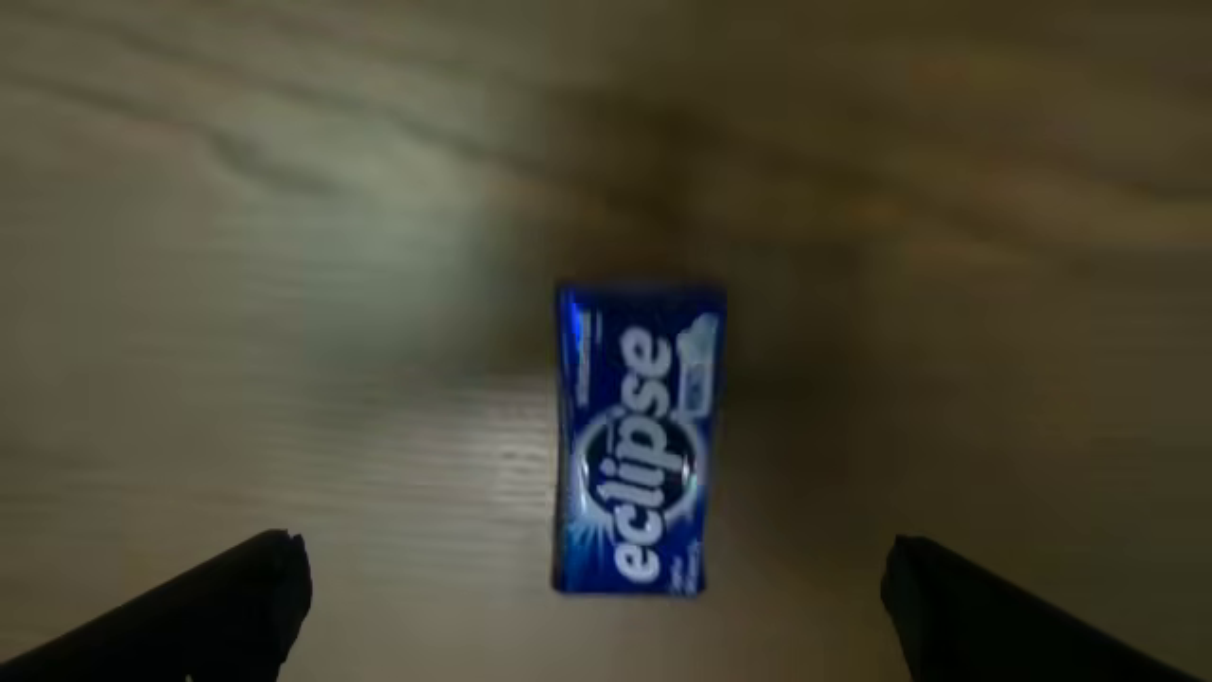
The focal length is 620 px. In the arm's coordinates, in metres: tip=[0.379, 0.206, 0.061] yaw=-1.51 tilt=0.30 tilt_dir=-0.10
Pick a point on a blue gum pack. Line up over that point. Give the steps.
Blue gum pack: pixel (637, 440)
Spot straight below the gripper: (597, 438)
Error right in the picture ≈ 0.010 m
Error up in the picture ≈ 0.000 m
Picture right, in the arm's axes = (cos(yaw), sin(yaw)) = (cos(-1.51), sin(-1.51)) = (0.061, -0.998)
Picture up, in the arm's axes = (-sin(yaw), cos(yaw)) = (0.998, 0.061)
Move = error right × picture right + error up × picture up = 0.010 × (0.061, -0.998) + 0.000 × (0.998, 0.061) = (0.001, -0.010) m
Target = tip + move = (0.379, 0.206) + (0.001, -0.010) = (0.380, 0.196) m
Distance to move = √(0.001² + (-0.010)²) = 0.010 m
Lined up already (within 0.02 m)? 0.010 < 0.02, so yes
